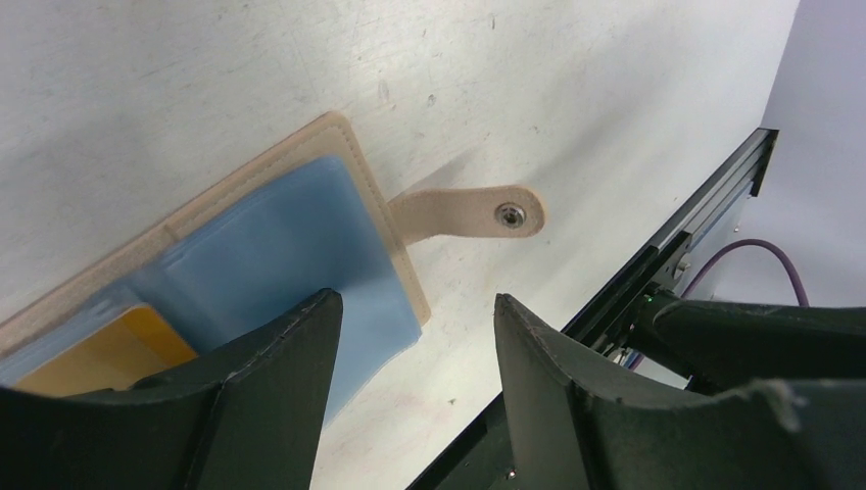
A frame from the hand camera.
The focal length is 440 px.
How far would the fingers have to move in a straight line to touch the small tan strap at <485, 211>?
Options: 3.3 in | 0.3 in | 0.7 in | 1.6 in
1.6 in
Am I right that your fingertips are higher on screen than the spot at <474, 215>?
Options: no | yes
no
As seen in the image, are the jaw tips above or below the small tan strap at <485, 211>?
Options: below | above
below
